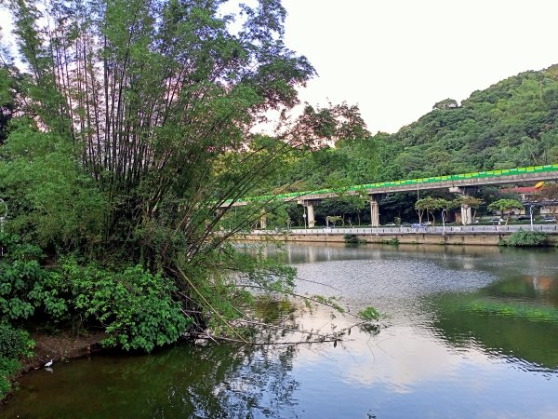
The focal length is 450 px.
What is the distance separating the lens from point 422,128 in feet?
210

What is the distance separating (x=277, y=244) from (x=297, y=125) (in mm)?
3031

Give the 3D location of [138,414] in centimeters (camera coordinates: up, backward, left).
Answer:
(-288, -635, 198)

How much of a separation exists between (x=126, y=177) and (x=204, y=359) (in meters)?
4.00

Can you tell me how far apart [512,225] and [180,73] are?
91.5ft

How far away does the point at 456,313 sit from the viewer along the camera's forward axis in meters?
12.0

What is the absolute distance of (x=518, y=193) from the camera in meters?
44.4

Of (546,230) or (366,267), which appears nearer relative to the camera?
(366,267)

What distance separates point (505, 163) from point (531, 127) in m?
10.7

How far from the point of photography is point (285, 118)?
31.3 ft

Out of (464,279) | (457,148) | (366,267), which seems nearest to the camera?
(464,279)

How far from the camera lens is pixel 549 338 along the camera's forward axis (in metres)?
9.53

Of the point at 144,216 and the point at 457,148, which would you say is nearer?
the point at 144,216

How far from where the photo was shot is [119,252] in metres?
9.18

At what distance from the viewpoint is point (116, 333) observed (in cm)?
843

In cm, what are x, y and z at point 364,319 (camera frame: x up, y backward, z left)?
(-269, -1101, -207)

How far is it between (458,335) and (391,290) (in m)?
5.70

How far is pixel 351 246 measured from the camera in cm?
3641

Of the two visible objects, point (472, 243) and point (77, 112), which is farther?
point (472, 243)

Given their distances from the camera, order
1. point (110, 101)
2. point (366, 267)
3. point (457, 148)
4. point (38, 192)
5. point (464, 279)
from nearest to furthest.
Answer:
1. point (38, 192)
2. point (110, 101)
3. point (464, 279)
4. point (366, 267)
5. point (457, 148)

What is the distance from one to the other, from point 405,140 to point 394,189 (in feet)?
85.3

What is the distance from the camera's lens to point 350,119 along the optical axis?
9.22 m

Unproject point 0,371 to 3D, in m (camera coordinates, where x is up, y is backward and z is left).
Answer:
(-2.39, -6.68, 4.12)
